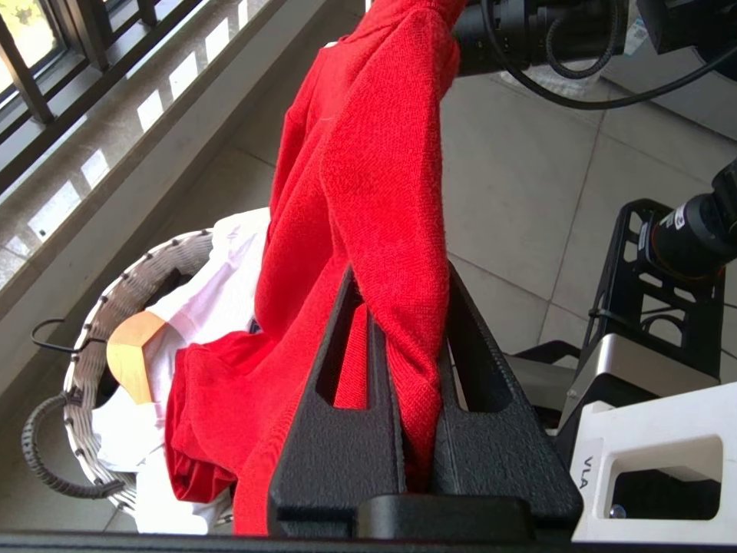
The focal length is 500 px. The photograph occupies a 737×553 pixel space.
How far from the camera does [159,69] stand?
880 mm

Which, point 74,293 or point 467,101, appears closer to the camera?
point 74,293

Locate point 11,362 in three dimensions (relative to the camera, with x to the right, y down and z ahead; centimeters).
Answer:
(-56.6, 13.7, 76.3)

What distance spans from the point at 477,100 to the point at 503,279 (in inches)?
21.58

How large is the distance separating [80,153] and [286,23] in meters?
0.613

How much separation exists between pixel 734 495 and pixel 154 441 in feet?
1.806

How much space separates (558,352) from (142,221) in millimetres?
814

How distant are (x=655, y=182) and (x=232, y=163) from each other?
3.734 ft

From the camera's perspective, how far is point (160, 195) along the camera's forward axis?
97.9 centimetres

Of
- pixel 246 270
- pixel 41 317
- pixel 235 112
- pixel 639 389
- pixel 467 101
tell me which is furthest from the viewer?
pixel 467 101

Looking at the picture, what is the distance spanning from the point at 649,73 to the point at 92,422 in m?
1.583

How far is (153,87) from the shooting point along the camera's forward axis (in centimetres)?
86.0

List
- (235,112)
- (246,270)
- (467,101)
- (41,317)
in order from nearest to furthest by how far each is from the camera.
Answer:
(246,270)
(41,317)
(235,112)
(467,101)

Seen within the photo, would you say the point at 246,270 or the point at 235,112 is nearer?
the point at 246,270

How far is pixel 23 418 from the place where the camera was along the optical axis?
0.849m

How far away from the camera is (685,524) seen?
0.357 m

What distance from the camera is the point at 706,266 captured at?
0.608 meters

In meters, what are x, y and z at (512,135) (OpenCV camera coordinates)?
(0.390, -0.383, 1.366)

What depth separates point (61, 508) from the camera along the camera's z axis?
806 mm

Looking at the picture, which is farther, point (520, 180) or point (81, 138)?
point (520, 180)

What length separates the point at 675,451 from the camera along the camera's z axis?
1.359ft

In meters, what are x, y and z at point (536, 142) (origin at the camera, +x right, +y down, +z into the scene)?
(0.457, -0.365, 1.371)

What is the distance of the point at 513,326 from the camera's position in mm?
1124
